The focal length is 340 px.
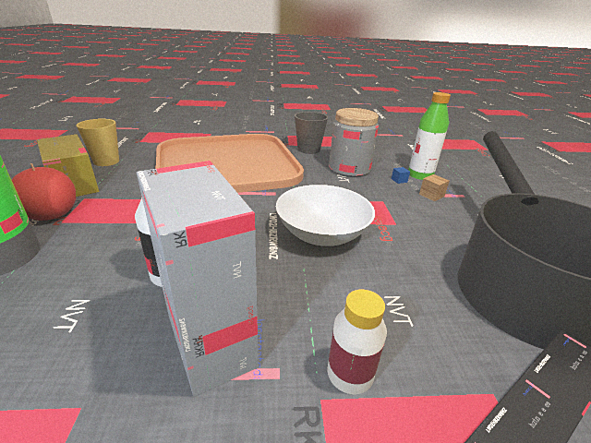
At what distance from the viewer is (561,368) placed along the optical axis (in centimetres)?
28.0

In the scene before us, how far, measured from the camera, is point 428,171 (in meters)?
0.67

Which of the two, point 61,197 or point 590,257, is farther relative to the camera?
point 61,197

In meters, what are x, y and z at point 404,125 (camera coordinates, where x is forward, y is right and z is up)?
(0.996, 0.321, 0.282)

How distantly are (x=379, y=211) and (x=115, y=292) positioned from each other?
1.312 ft

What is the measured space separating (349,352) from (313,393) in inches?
2.32

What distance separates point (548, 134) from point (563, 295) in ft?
2.97

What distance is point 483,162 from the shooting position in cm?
77.1

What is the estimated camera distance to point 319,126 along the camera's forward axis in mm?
732

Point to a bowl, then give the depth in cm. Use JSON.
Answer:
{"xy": [324, 214], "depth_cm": 53.2}

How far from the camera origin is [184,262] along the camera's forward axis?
0.697ft

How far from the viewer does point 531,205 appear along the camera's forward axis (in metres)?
0.43

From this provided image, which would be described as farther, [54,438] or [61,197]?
[61,197]

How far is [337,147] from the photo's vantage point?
0.65 metres

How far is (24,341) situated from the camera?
1.055ft

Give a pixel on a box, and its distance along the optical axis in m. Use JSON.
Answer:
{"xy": [205, 269], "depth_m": 0.223}

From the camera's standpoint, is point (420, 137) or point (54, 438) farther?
point (420, 137)

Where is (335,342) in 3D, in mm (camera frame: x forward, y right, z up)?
(276, 33, -99)

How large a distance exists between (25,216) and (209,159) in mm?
355

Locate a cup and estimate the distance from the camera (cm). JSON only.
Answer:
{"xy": [100, 140], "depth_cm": 63.2}

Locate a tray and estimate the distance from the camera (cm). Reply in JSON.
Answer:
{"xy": [236, 159], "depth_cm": 71.7}
